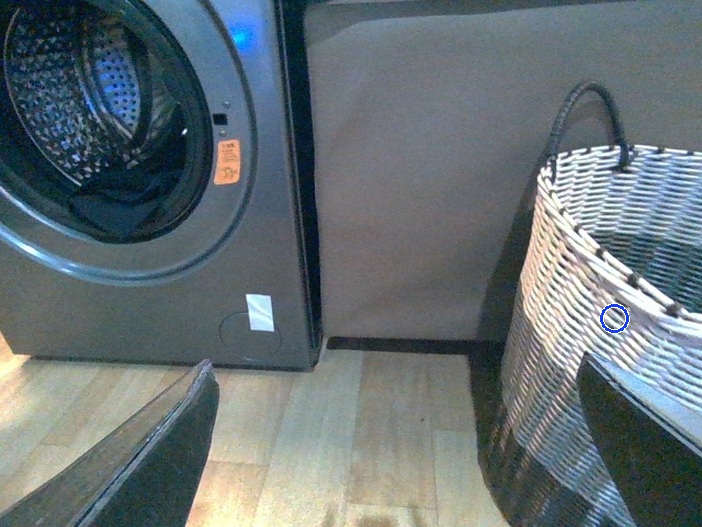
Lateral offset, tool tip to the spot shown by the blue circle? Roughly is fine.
Right: 8 inches.
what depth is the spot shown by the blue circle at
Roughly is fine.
Approx. 14 inches.
